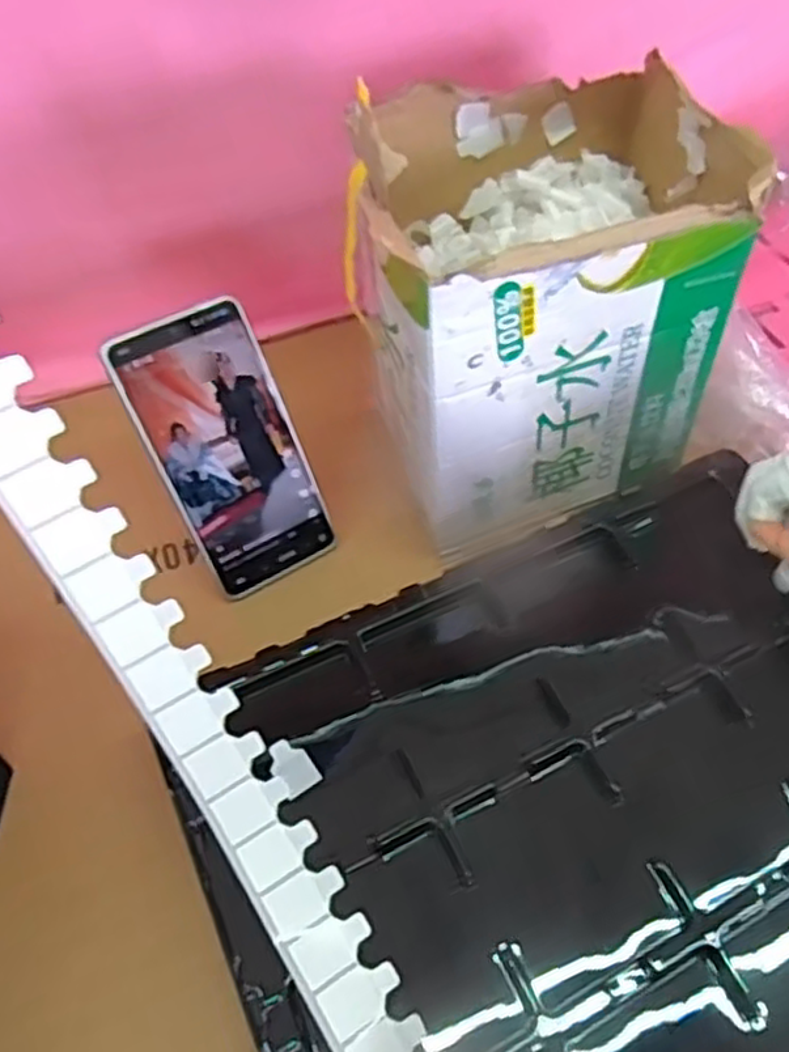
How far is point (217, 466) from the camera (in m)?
0.485
